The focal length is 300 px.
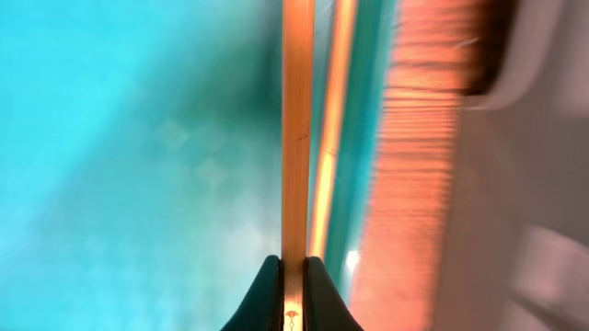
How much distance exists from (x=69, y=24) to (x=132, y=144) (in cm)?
5.4

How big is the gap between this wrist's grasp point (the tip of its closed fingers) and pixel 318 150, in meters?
0.06

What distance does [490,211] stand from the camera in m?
0.15

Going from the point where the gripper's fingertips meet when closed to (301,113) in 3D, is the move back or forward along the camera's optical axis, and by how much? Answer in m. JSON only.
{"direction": "back", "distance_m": 0.017}

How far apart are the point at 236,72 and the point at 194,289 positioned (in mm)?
116

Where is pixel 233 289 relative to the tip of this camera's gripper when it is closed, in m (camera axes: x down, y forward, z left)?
(0.033, 0.067, 0.032)

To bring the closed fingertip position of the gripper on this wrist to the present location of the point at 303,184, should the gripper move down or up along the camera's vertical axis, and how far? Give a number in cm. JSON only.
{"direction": "up", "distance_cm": 2.9}

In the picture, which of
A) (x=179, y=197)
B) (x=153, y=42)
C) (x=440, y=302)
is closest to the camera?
(x=153, y=42)

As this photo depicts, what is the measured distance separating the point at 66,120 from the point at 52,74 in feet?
0.07

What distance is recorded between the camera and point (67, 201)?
14.5 centimetres

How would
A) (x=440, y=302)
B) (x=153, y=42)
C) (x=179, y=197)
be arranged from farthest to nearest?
(x=440, y=302) → (x=179, y=197) → (x=153, y=42)

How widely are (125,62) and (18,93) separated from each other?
0.166 ft

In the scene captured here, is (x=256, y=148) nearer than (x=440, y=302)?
Yes

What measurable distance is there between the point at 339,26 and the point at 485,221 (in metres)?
0.12

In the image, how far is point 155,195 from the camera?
0.474ft

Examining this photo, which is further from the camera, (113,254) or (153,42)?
(113,254)

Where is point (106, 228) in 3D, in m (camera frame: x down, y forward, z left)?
(0.033, 0.150, 0.094)

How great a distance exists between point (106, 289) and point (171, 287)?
0.04 metres

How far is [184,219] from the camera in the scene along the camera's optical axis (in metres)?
0.15

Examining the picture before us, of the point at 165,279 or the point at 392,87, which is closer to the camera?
the point at 392,87

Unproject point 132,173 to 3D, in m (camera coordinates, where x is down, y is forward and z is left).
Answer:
(0.004, 0.141, 0.075)

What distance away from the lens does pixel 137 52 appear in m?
0.12

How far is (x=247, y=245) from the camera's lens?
0.502 ft

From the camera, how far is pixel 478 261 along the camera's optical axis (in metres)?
0.16

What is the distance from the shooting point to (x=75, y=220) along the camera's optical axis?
14.8cm

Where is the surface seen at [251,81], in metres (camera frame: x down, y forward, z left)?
(-0.036, 0.129, 0.017)

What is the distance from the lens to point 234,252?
0.15m
